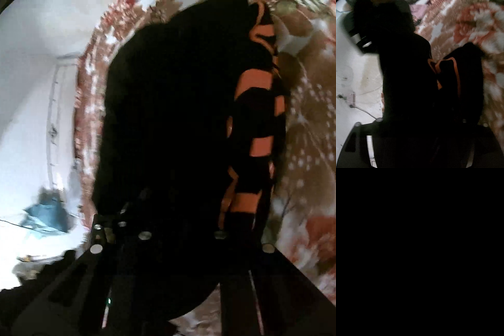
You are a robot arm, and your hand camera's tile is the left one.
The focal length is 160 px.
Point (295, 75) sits 10.5 centimeters from the camera.
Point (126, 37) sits 38.3 centimeters from the camera.
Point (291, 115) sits 12.0 centimeters from the camera.
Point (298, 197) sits 12.0 centimeters from the camera.
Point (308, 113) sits 10.5 centimeters from the camera.
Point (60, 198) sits 103.0 centimeters from the camera.
